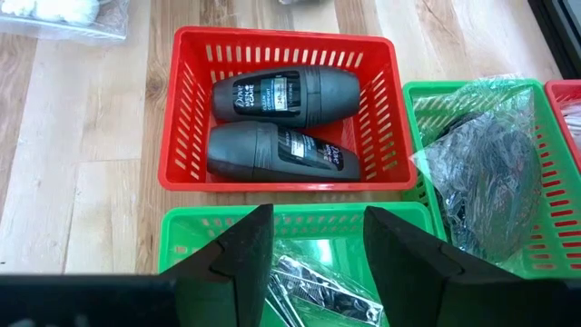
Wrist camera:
Work out how far left or right the green basket seen at (x=551, y=253) is from the claw.

Right 17.6 centimeters

Say whether I should move up or down, in my camera's view, to point at the green basket seen at (x=551, y=253).

Down

how to center the jaws on the red basket seen at (x=216, y=53)? left or right, up or down, how much

Left 6.5 centimeters, up 5.7 centimeters

how far do the fingers have to go forward to get to the green basket seen at (x=551, y=253)

7.9 centimeters

